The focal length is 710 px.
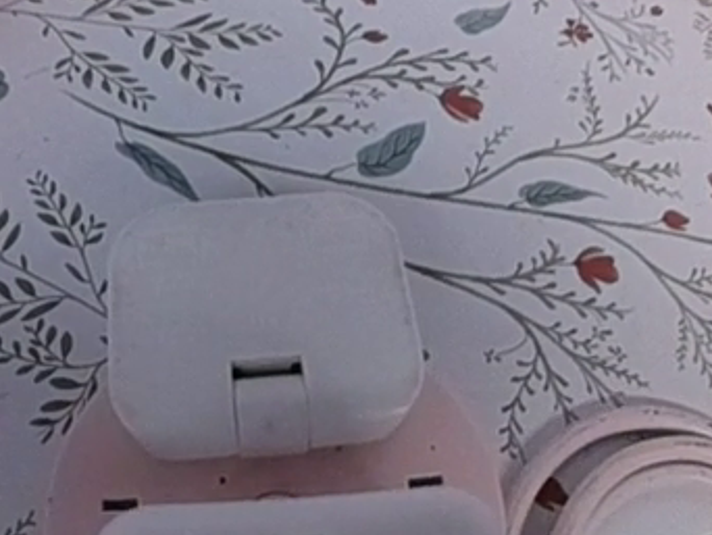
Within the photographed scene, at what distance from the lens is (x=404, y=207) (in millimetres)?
219

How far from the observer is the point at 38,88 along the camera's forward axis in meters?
0.23

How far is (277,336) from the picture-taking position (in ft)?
0.46

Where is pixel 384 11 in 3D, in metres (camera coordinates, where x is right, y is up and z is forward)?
(0.012, 0.099, 0.263)

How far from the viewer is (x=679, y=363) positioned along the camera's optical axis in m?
0.20

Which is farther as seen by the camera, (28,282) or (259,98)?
(259,98)

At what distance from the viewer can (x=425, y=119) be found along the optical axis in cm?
23.8

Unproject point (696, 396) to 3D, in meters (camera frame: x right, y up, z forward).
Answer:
(0.105, -0.039, 0.200)

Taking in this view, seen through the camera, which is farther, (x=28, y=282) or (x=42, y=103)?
(x=42, y=103)

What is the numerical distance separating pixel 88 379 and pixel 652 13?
0.903ft

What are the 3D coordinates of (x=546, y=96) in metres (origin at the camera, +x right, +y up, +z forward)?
(0.071, 0.063, 0.251)

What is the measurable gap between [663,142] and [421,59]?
3.79 inches

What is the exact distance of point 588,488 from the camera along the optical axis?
18.2cm

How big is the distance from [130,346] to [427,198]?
115 mm

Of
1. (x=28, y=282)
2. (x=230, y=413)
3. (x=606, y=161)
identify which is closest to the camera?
(x=230, y=413)

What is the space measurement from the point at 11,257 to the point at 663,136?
0.758ft

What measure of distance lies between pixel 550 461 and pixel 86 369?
129 mm

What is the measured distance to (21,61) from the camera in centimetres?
23.1

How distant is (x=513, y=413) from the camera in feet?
0.62

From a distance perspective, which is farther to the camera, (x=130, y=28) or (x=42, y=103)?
(x=130, y=28)

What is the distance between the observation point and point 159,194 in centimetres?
21.0

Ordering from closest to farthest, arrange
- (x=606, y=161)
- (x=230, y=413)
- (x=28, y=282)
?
(x=230, y=413) < (x=28, y=282) < (x=606, y=161)

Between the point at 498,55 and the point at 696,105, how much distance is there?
0.09m
